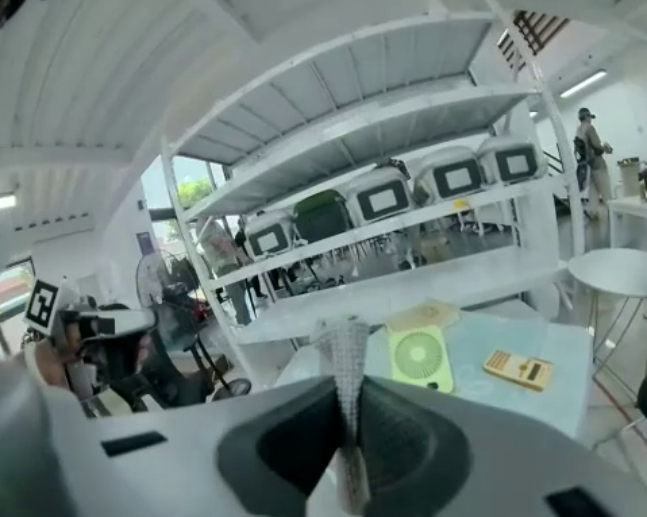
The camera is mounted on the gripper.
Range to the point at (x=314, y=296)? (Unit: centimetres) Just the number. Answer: 149.4
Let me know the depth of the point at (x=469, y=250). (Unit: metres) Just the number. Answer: 2.649
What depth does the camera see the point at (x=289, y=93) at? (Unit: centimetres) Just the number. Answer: 97.9
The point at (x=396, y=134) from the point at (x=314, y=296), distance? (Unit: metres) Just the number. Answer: 1.181
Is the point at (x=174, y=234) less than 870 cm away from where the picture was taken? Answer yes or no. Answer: yes
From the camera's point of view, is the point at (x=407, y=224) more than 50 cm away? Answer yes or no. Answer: yes
